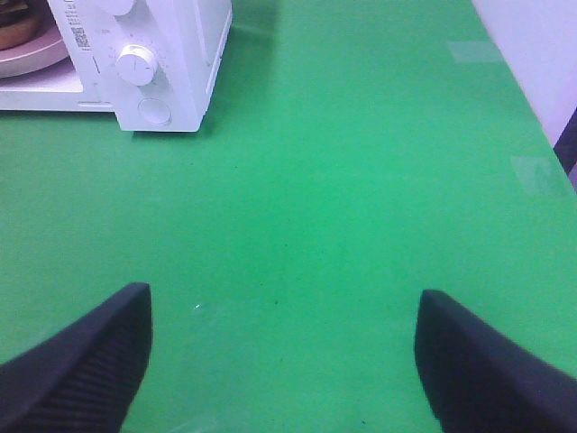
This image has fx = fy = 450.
The green mat located at 361,180 is how far from the camera? (Unit: centimetres) Tell me briefly.
Answer:
That's 48.4 centimetres.
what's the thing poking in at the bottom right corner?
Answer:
It's one of the gripper's dark fingers, a bit out of focus.
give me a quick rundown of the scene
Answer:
Mostly an empty, bright green surface seen from above, with two dark gripper fingers coming in at the bottom corners. At the top left there's a white blocky thing with round details on its front, next to part of a brown curved object. A pale strip runs along the right edge.
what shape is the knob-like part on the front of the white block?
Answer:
round
Which is nearer to the camera, would you say: pixel 313,115 or pixel 357,207? Tell me briefly.
Answer:
Pixel 357,207 sits closer.
